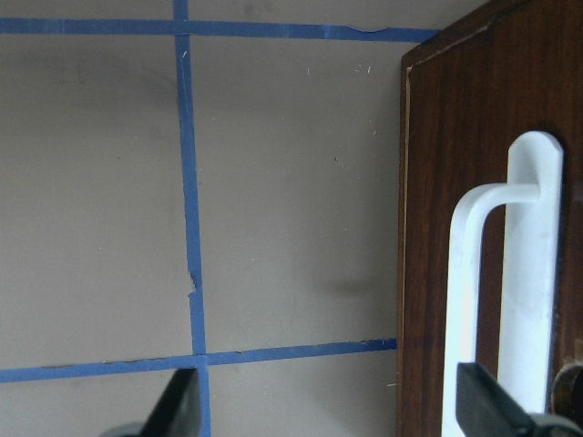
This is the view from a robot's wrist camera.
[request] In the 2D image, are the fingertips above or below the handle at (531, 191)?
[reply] Below.
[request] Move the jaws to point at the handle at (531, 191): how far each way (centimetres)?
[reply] Right 8.1 cm and up 6.9 cm.
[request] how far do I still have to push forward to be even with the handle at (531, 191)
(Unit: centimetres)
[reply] Around 1.0 cm.
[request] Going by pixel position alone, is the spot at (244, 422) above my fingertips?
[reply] No.
